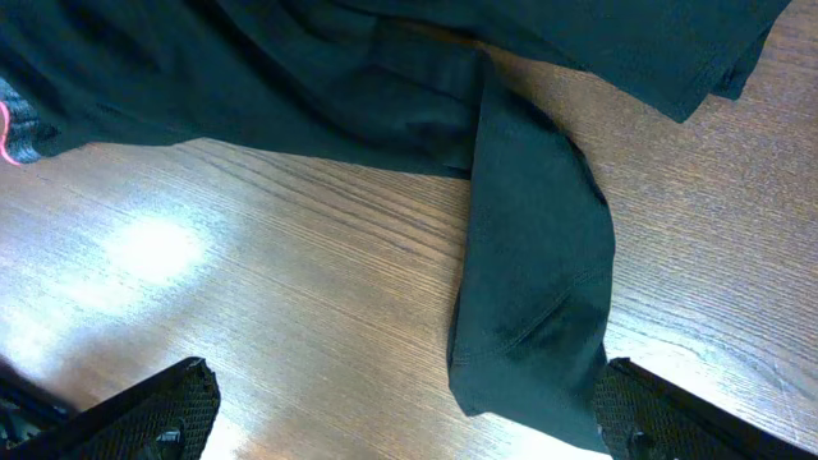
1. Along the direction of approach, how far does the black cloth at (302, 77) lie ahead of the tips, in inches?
9.0 in
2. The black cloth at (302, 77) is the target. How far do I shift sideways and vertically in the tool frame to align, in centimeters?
left 7.2 cm; up 4.8 cm
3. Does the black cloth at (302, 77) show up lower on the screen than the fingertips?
no
